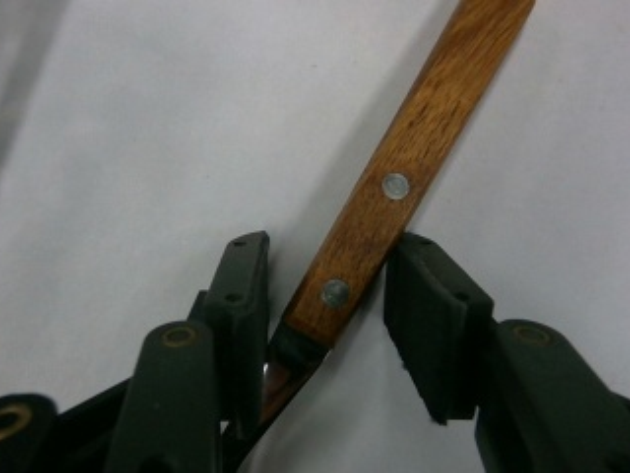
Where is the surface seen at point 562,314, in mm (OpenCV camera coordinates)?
(63, 20, 112)

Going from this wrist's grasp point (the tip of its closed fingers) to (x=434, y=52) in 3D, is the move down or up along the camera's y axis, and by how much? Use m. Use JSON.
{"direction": "up", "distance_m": 0.045}

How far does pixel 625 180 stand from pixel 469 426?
0.246 ft

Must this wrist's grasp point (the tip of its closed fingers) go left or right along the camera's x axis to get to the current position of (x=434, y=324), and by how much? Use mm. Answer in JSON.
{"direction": "right", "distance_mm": 17}

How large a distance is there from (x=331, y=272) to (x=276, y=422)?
4.6 cm

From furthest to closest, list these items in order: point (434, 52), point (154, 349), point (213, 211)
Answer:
point (213, 211), point (434, 52), point (154, 349)

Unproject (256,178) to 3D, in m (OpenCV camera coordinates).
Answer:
(-0.015, -0.015, 0.109)

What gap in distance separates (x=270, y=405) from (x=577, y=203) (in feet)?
0.301

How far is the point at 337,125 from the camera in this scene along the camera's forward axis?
0.363 feet

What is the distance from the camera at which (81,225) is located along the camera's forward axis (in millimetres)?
107

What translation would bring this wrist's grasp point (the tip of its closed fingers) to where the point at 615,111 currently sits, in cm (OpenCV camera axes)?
(7.4, -4.0, 0.0)

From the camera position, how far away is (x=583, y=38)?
11.4 cm

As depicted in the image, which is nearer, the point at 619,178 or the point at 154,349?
the point at 154,349

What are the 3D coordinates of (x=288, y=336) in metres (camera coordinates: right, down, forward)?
(-0.006, 0.021, 0.090)

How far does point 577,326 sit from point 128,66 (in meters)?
0.134

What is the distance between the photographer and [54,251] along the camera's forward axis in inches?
4.19

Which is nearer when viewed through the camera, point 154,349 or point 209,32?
point 154,349

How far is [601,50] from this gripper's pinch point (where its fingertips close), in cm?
9.0

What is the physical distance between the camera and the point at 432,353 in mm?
75

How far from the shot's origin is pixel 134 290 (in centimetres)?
10.7

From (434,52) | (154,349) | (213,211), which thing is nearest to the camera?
(154,349)

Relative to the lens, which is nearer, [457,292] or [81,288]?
[457,292]

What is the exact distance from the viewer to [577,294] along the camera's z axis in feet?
0.370

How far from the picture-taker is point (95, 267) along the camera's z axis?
10.7cm

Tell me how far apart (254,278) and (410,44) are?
76mm

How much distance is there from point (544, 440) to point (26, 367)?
11.5cm

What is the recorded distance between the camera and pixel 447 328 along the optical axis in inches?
2.77
